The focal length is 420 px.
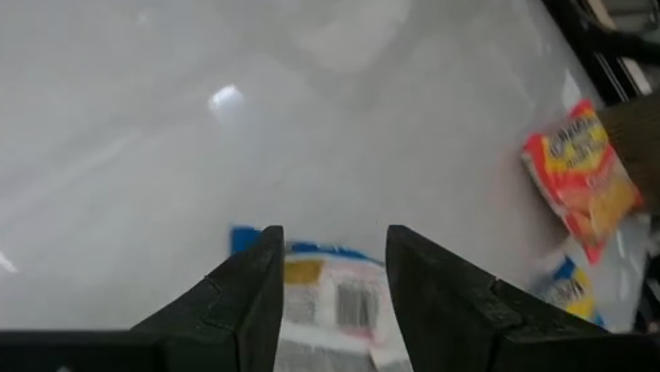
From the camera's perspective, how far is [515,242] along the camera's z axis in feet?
1.192

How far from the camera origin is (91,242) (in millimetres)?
181

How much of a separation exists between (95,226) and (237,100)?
0.340ft

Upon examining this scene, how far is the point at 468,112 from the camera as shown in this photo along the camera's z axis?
37.2 cm

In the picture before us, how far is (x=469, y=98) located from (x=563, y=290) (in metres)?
0.171

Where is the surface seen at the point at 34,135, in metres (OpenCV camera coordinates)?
(-0.132, -0.022, 0.177)

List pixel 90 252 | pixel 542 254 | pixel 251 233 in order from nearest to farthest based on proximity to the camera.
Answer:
pixel 90 252
pixel 251 233
pixel 542 254

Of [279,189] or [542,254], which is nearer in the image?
[279,189]

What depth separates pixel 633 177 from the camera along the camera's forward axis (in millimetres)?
451

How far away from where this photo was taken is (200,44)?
23.6cm

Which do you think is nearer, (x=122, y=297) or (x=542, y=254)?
(x=122, y=297)

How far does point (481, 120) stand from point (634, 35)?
0.279 m

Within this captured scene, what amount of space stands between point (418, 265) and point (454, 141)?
0.930 feet

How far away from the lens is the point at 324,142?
0.272 m

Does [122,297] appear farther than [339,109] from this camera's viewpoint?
No

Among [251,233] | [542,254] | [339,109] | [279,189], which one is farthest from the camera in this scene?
[542,254]

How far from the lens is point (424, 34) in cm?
36.2

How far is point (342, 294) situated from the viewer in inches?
8.46

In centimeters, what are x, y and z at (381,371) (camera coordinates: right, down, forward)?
(2.6, 9.4, 21.7)

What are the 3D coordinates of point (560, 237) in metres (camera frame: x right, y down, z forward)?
(0.213, 0.047, 0.406)

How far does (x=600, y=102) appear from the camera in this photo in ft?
1.769

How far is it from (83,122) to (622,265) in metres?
0.514

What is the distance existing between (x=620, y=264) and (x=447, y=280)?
479mm
